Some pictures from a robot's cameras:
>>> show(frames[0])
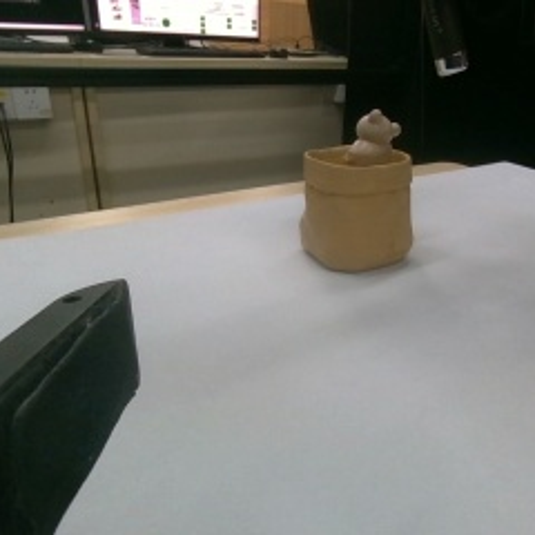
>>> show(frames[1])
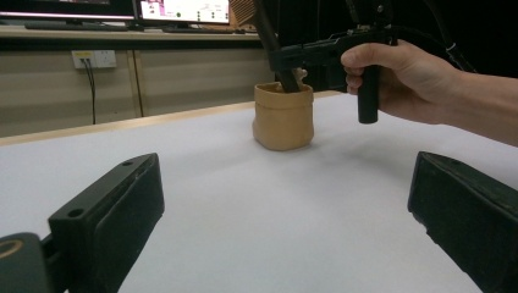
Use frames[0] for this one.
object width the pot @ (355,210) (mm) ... 73
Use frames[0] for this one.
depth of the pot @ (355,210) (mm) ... 325
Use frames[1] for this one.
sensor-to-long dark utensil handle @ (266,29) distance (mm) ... 306
